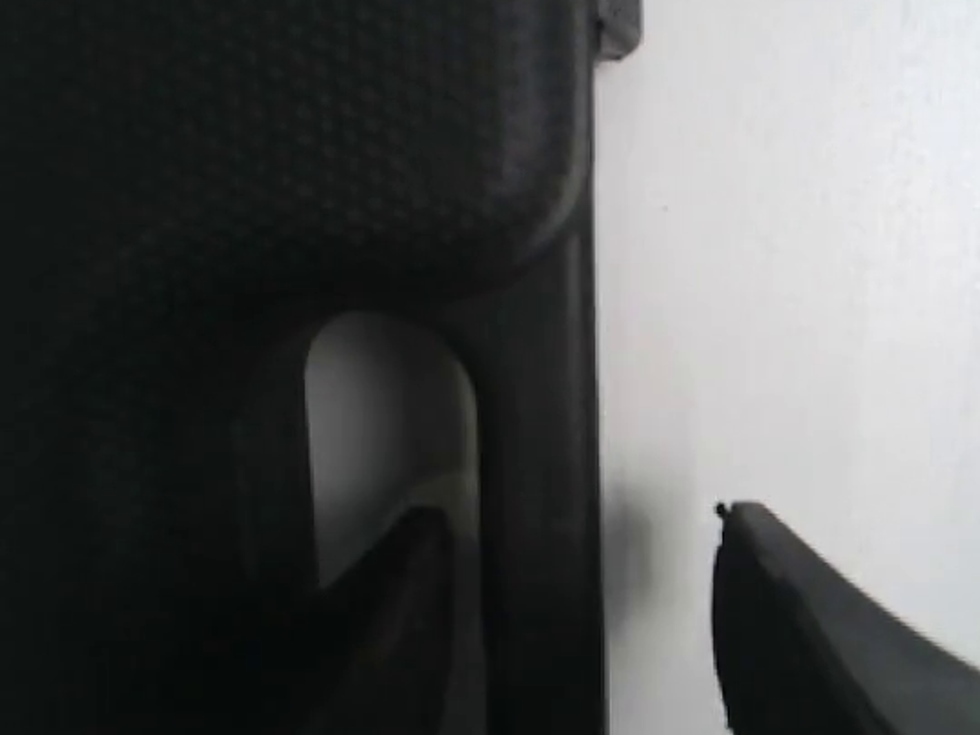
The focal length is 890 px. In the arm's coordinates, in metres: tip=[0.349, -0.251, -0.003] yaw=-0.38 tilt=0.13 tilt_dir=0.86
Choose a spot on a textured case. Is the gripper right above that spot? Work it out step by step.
Textured case: at (271, 155)
Spot straight below the gripper: (589, 606)
Error right in the image ≈ -0.030 m
Error up in the image ≈ 0.058 m
Image right, in the arm's axes = (cos(yaw), sin(yaw)) = (cos(-0.38), sin(-0.38)) = (0.929, -0.371)
Image up, in the arm's axes = (-sin(yaw), cos(yaw)) = (0.371, 0.929)
Move = error right · image right + error up · image up = -0.030 · (0.929, -0.371) + 0.058 · (0.371, 0.929) = (-0.006, 0.065) m
Goal = tip + move = (0.349, -0.251) + (-0.006, 0.065) = (0.343, -0.186) m
Distance to move = √((-0.006)² + 0.065²) = 0.065 m
Lined up (within 0.02 m)? 0.065 ≥ 0.02, so no
